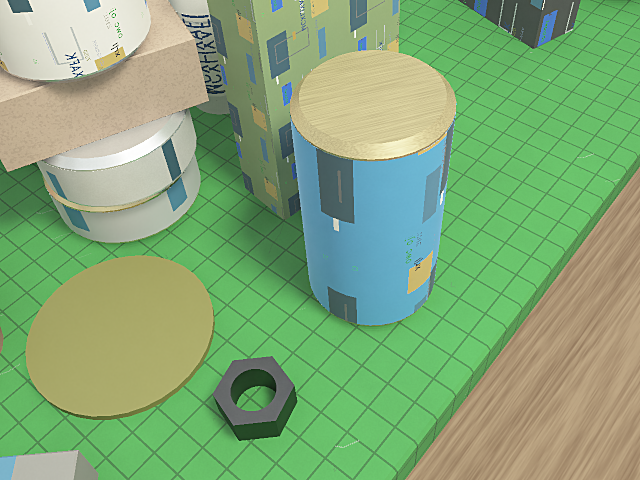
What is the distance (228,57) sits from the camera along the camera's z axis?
32.4 centimetres

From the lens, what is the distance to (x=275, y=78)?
0.315 metres

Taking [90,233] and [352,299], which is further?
[90,233]

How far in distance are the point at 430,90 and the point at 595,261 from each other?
1.075 metres

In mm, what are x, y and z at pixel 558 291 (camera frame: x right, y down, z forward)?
(424, 91, 1192)

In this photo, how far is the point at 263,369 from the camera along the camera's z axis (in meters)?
0.307

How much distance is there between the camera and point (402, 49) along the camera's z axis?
1.593ft

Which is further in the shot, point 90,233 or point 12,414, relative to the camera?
point 90,233

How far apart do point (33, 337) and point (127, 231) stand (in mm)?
73

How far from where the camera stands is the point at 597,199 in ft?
1.259

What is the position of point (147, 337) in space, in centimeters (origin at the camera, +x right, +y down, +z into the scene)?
(-8.7, 4.9, 33.7)

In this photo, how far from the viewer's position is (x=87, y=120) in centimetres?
32.3

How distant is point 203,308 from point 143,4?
150 millimetres

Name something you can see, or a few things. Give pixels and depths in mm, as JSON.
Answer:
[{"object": "can", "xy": [372, 181], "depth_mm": 255}, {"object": "nut", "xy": [246, 380], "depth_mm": 314}]

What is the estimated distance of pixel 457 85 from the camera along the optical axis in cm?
45.6

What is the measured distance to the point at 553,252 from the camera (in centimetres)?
36.1

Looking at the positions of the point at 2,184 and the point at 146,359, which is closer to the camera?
the point at 146,359

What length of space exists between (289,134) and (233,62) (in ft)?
0.151
